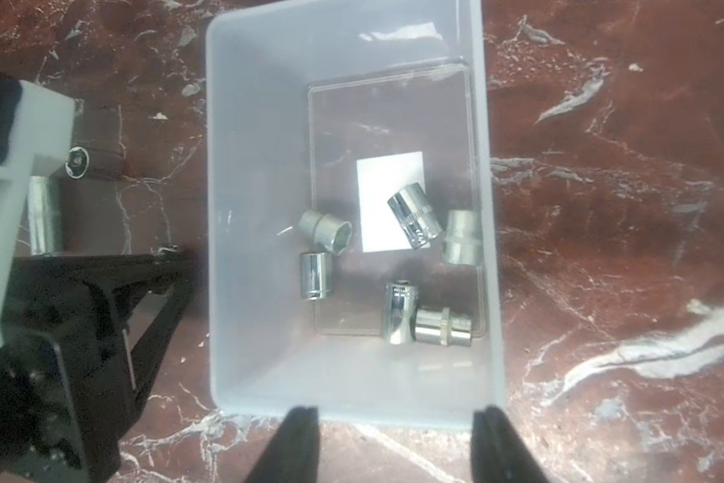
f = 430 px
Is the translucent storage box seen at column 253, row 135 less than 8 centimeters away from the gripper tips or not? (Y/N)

N

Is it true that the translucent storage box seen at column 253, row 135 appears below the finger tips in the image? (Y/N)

N

